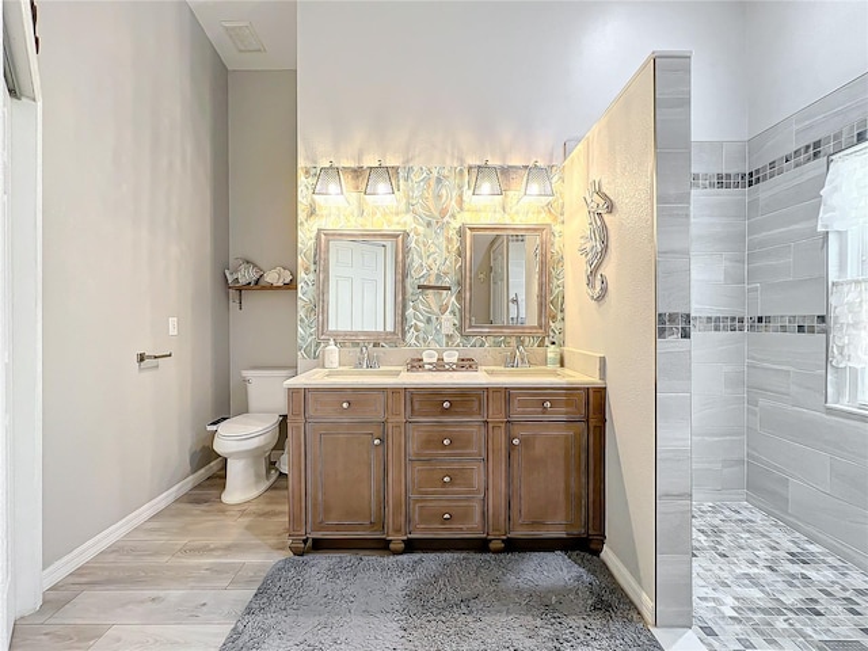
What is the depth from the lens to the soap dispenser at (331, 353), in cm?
332.2
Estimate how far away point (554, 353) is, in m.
3.320
